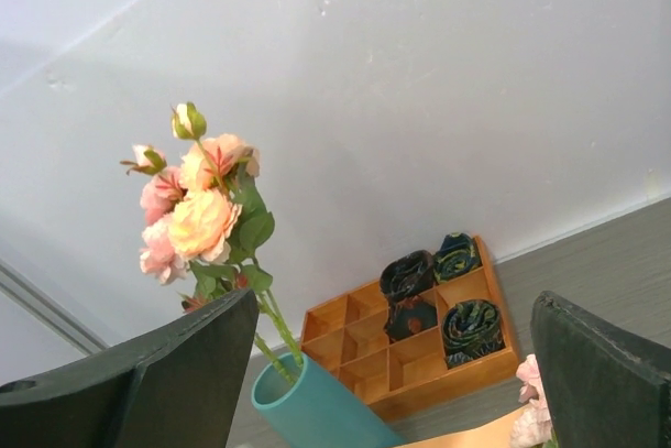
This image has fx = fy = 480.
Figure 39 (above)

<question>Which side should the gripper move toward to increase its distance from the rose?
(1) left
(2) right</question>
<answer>(2) right</answer>
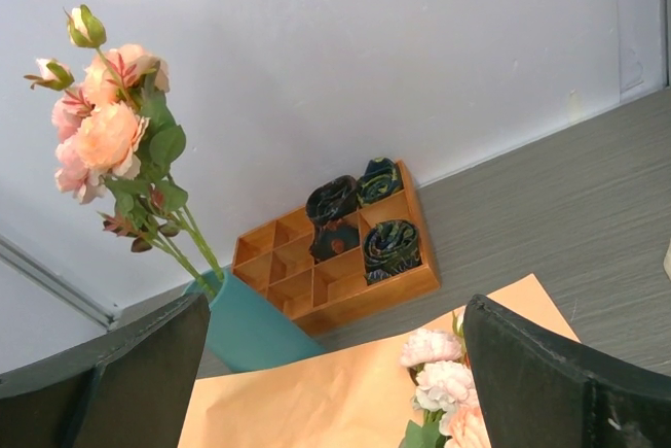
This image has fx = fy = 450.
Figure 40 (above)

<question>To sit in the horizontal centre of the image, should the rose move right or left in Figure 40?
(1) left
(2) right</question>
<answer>(2) right</answer>
